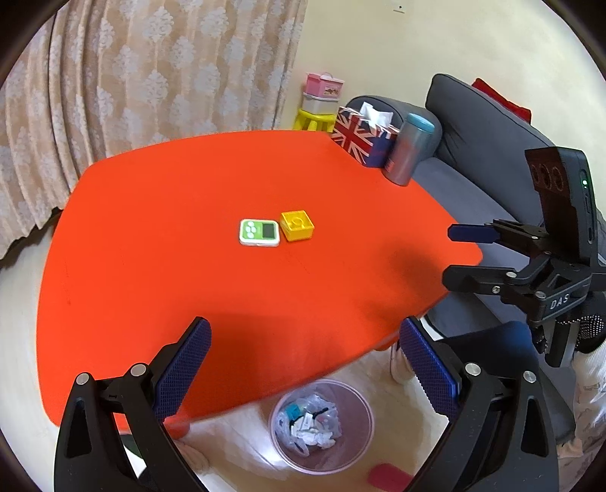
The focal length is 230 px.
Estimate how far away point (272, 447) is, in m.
0.435
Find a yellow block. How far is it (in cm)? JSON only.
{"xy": [297, 226], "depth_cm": 28.2}
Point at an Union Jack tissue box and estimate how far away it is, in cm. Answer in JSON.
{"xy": [362, 138], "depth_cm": 46.5}
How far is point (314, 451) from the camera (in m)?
0.404
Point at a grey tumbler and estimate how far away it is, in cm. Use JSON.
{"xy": [409, 149], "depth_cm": 40.8}
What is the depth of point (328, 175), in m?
0.422
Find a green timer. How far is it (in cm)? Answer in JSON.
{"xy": [259, 232], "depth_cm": 27.8}
